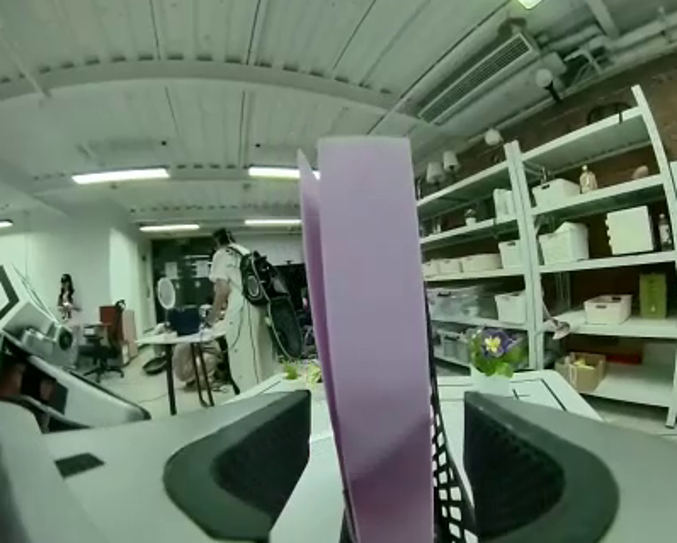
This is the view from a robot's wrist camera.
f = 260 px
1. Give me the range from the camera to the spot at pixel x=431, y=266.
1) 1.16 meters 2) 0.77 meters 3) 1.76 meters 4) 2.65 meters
4)
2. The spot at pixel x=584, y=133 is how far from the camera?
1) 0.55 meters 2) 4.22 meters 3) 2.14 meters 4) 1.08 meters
4)
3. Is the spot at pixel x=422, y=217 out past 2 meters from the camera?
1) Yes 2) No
1)
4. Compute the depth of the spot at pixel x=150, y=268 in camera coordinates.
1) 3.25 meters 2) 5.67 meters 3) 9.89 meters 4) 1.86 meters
2)
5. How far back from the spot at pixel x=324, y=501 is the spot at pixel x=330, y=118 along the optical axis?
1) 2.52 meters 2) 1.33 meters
1)
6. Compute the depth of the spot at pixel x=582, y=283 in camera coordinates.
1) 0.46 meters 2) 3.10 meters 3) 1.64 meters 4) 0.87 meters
3)
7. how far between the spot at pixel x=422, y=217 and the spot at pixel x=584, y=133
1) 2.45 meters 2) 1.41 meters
1)
